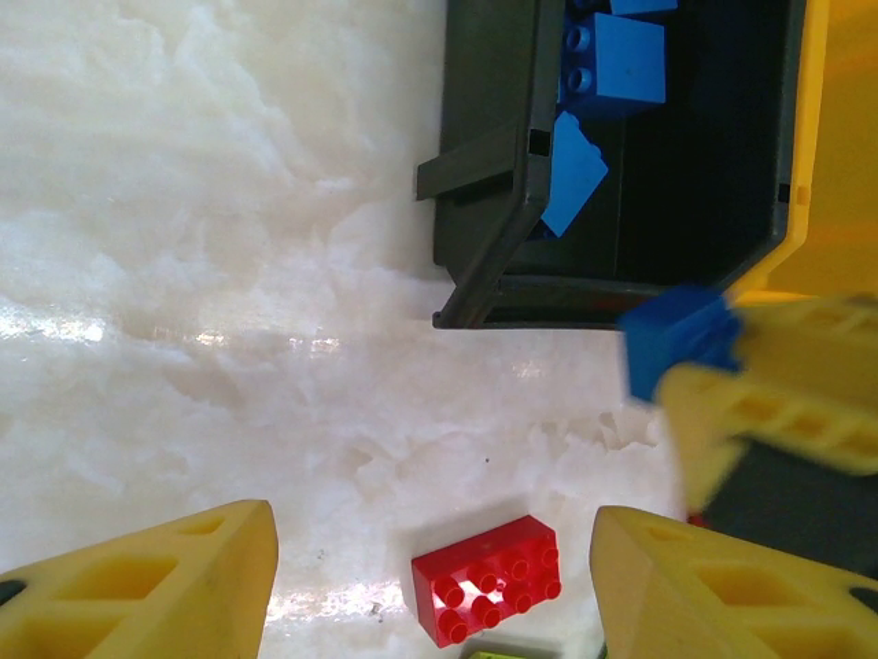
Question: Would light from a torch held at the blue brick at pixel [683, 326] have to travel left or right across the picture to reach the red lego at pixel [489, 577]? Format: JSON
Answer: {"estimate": "left"}

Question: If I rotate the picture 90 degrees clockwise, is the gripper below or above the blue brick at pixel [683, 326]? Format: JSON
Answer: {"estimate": "above"}

